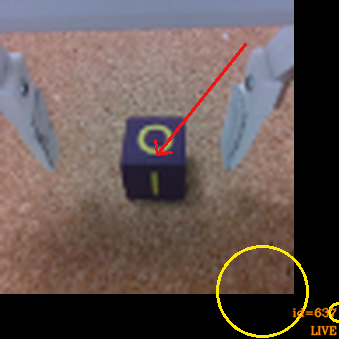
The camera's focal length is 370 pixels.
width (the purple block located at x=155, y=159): 3.0 cm
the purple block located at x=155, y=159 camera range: 18.5 cm
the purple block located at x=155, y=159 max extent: 4.4 cm
